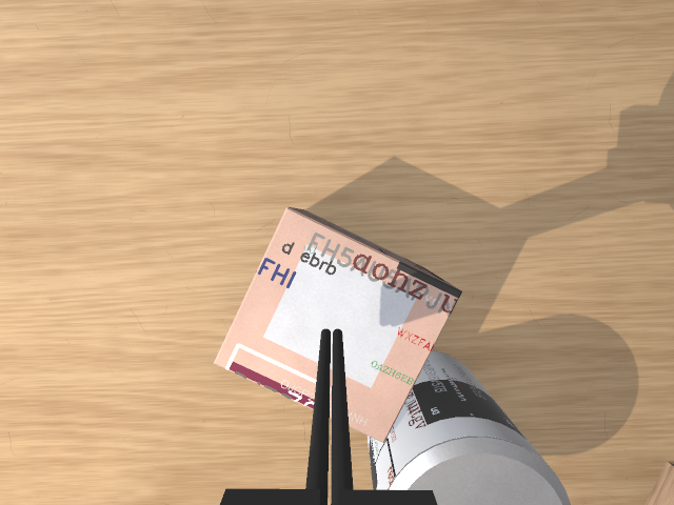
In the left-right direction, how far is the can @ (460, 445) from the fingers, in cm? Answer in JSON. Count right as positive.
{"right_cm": 4.8}
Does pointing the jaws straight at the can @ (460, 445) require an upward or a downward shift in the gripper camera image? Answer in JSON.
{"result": "down"}
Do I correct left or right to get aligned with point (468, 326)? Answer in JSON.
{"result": "right"}
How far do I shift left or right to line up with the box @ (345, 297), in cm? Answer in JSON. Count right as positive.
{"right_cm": 0.6}
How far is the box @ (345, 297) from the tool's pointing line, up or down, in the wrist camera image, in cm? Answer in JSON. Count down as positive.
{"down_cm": -1.2}
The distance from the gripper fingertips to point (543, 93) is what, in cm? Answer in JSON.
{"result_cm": 20.7}
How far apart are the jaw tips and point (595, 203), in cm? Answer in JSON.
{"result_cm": 20.2}
